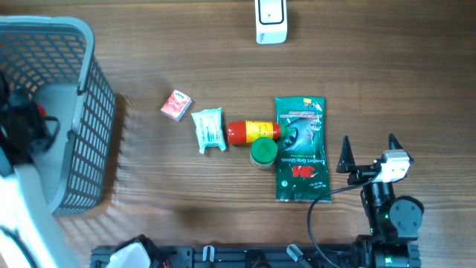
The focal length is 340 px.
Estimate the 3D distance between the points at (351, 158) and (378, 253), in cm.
18.6
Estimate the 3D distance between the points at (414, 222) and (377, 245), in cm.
10.1
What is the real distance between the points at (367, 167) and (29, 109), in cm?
61.4
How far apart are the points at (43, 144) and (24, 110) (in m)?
0.064
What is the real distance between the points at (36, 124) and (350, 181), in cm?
58.9
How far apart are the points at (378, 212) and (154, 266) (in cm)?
47.6
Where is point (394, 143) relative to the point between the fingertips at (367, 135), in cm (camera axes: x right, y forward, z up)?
4.9, -2.1, -1.6
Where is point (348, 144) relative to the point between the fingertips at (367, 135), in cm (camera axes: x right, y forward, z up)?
-5.0, -2.4, -1.9
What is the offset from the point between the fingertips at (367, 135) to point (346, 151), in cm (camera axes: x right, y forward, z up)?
-5.8, -3.6, -3.2
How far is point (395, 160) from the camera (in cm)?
73.8
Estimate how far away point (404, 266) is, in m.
0.620
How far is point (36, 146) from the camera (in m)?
0.547
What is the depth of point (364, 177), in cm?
67.7
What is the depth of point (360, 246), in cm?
70.1
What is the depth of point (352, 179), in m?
0.696
